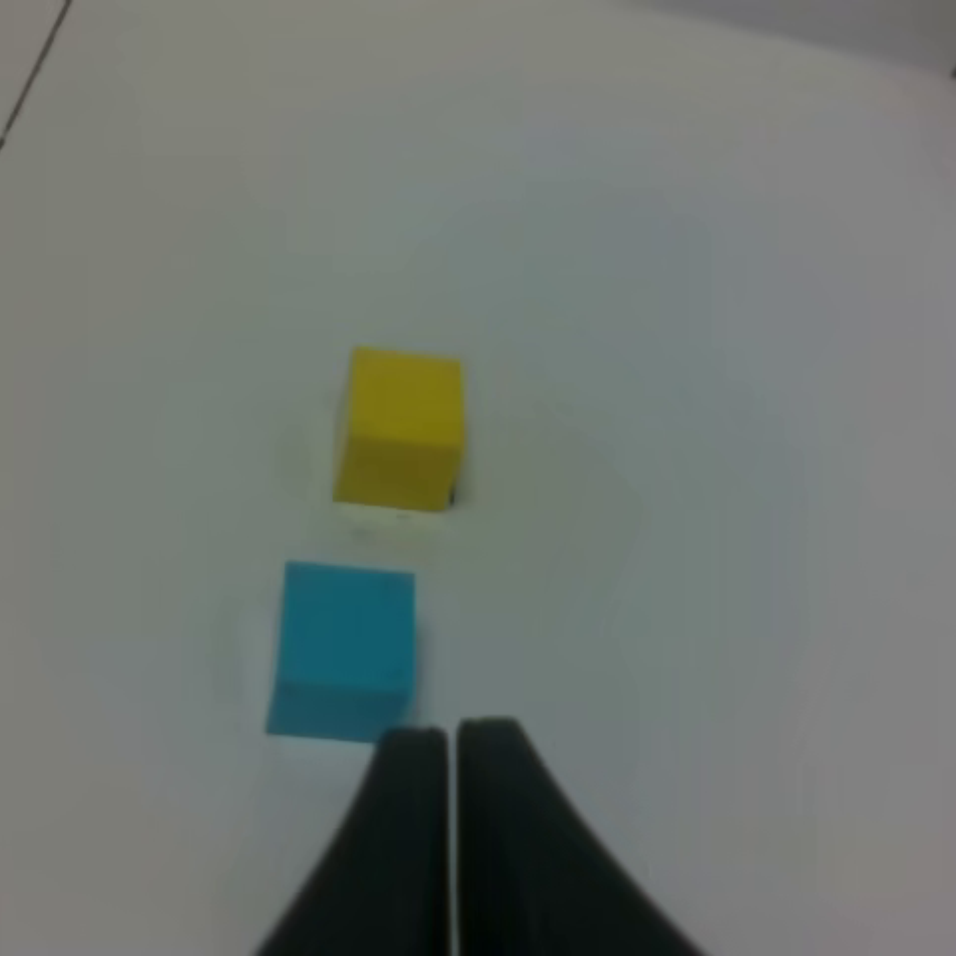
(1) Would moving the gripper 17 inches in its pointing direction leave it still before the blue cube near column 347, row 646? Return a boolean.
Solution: False
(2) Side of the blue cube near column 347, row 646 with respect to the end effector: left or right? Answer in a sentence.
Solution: I'm going with left.
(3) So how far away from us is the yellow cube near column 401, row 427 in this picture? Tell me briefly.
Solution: Maybe 16.0 inches.
